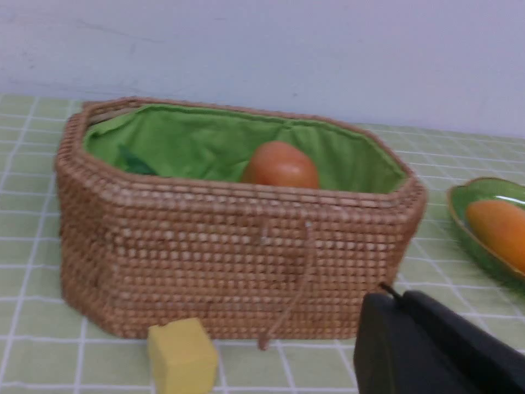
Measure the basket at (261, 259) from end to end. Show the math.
Physical size ~ 24.1 cm
Endpoints: (61, 211), (410, 240)
Size in the image = sqrt((410 - 61)**2 + (240 - 211)**2) = 350 px
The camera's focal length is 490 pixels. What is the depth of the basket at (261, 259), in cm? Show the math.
Distance = focal length * physical size / size in the image = 490 * 24.1 / 350 = 33.7 cm
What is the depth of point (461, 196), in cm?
58.6
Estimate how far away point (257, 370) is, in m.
0.343
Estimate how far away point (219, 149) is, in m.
0.453
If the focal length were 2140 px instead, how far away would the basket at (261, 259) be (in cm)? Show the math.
Distance = focal length * physical size / size in the image = 2140 * 24.1 / 350 = 147.4 cm
